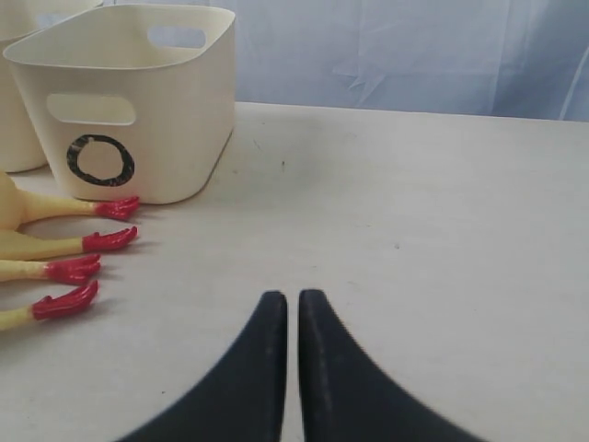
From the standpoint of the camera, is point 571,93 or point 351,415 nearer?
point 351,415

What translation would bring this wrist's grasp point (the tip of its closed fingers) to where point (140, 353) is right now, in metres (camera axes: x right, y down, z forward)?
(-0.104, 0.072, 0.193)

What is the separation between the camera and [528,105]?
72.6 cm

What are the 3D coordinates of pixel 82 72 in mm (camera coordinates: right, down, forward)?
(-165, -101, 358)

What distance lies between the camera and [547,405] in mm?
284

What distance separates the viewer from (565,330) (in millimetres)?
332

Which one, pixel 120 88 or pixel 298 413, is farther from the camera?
pixel 120 88

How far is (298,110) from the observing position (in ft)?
2.174

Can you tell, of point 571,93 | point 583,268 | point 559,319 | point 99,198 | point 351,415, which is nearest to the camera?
point 351,415

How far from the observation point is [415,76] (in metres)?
0.736

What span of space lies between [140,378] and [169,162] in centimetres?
19.4

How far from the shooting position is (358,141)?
1.913 feet

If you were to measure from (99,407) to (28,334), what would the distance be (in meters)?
0.088

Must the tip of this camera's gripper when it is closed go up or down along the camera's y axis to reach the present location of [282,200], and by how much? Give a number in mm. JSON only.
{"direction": "up", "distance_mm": 33}

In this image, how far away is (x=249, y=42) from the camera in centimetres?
76.1

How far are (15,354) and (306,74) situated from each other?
0.598 meters

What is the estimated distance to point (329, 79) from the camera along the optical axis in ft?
2.514

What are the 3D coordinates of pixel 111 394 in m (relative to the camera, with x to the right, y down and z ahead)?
(-0.114, 0.122, 0.288)

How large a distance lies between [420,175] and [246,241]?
22.0cm

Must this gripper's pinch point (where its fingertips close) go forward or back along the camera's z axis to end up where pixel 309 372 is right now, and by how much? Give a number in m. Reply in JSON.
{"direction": "back", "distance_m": 0.027}

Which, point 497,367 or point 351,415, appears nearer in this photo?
point 351,415

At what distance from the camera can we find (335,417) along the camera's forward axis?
0.064 meters

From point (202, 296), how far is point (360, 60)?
0.521 metres

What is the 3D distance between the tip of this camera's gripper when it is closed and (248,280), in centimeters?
25.7

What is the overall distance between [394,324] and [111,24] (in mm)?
487

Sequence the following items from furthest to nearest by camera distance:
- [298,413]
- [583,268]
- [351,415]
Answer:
[583,268], [298,413], [351,415]

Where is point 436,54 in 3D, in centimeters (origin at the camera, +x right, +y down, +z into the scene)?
(22.4, -22.8, 71.2)
